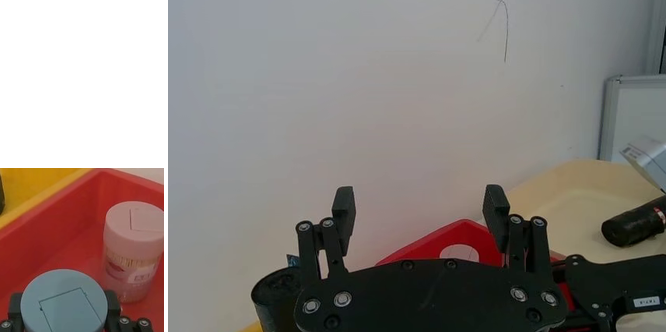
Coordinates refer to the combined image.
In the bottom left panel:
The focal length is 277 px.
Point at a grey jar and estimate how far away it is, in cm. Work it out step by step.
Position in the image: (63, 308)
Endpoints: (21, 312), (107, 312)
Size in pixels = 107 − 21 = 86 px
True size ≈ 4.8 cm
Distance = focal length × true size / size in pixels = 277 × 4.8 / 86 = 15.5 cm
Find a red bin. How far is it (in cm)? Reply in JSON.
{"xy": [1, 234], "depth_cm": 22.6}
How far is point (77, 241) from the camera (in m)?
0.314
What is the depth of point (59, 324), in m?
0.151
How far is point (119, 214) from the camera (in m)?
0.219
